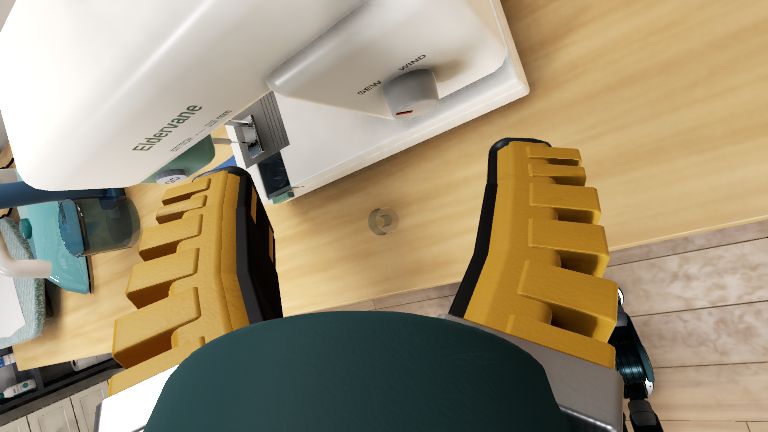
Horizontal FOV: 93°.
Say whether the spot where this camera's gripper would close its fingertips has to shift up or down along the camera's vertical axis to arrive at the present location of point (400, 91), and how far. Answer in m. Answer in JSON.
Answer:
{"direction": "up", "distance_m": 0.066}

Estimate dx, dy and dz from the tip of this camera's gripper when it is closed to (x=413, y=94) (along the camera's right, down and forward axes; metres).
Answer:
(0.020, -0.064, 0.084)

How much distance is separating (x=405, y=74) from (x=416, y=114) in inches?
1.17

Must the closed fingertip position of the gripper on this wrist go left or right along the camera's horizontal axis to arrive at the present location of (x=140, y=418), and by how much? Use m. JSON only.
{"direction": "left", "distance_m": 0.032}

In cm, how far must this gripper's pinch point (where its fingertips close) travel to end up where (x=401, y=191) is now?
25.9

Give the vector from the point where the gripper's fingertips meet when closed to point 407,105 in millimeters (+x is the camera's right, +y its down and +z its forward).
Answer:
(17, -59, 87)

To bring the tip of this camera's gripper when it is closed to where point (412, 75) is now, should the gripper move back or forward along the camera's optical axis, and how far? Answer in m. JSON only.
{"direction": "forward", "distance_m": 0.084}

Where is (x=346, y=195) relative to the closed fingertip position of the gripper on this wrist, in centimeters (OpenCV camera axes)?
(-3.8, -2.0, 29.3)

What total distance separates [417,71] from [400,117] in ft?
0.096

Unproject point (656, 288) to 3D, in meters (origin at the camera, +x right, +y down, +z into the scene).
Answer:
(0.748, 0.199, 1.006)

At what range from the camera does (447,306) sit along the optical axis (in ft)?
4.366

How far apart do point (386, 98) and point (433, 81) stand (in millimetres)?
28

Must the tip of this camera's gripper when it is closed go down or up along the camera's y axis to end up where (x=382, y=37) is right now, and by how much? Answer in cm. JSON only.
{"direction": "up", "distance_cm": 7.5}

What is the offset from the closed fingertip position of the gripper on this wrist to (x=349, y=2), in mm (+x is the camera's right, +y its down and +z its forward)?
(-10, -82, 27)

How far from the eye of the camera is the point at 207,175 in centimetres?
11.2

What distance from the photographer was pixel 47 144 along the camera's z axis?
0.665ft

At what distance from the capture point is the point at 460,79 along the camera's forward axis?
0.243 m

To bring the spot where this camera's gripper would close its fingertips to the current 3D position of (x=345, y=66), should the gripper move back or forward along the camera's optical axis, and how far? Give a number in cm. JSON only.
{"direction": "forward", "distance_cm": 5.7}

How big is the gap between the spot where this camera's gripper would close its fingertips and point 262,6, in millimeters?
84

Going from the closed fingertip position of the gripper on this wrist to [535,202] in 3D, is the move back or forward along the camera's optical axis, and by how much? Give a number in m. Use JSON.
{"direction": "back", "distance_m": 0.034}
